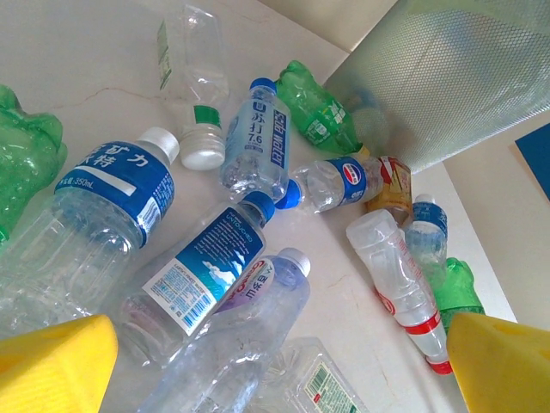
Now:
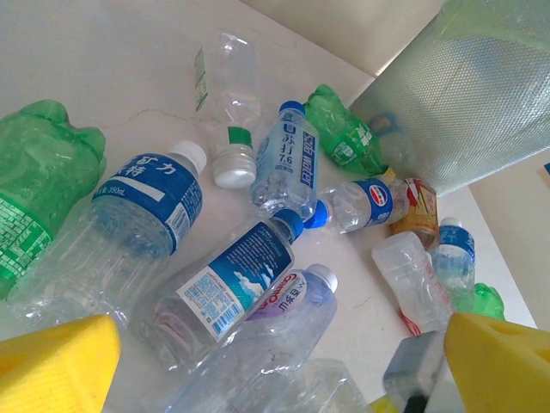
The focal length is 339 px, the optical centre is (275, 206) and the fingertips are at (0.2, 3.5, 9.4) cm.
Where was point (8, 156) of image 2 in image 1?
out of view
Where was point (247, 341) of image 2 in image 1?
[217, 332]
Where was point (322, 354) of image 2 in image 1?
[299, 333]
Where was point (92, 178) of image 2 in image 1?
[50, 168]
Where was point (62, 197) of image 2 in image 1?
[15, 190]
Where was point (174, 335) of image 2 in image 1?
[144, 332]
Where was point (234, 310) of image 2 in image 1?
[205, 301]
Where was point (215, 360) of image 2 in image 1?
[187, 354]
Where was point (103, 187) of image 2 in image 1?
[68, 177]
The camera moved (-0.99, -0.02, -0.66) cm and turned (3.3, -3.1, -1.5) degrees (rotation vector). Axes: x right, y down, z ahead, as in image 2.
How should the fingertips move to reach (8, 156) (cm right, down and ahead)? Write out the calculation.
Match in image 1: out of view, so can't triangulate
Depth by eye ~ 17.9 cm
Right of the camera ~ -14.3 cm
Down from the camera ~ -2.6 cm
Offset = (right, down, depth) - fingertips = (-14.3, -2.6, 17.9) - (0.2, 3.5, 9.4) = (-14.5, -6.1, 8.5) cm
Between the fingers? no
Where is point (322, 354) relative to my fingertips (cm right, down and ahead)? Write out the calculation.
Match in image 1: (299, 333)
Lens distortion: small
Corrected for the turn = (299, 333) rotated by (-3.3, 3.1, 1.5) degrees = (315, 357)
Disparity in x = 315 - 322 = -7 px, too small to triangulate
Depth by eye ~ 30.5 cm
Right of the camera = (x - centre x) * depth / focal length = (322 - 275) * 30.5 / 339 = 4.2 cm
Down from the camera = (y - centre y) * depth / focal length = (354 - 206) * 30.5 / 339 = 13.3 cm
Offset = (right, down, depth) - fingertips = (4.2, 13.3, 30.5) - (0.2, 3.5, 9.4) = (4.0, 9.8, 21.1) cm
Between the fingers? no
